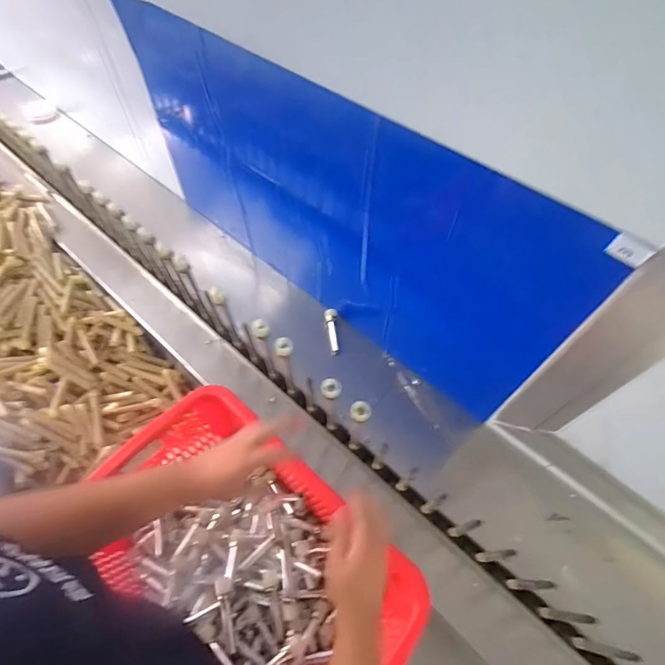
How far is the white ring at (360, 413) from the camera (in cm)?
55.4
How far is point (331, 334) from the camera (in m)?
0.82
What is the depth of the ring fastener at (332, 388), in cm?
57.4
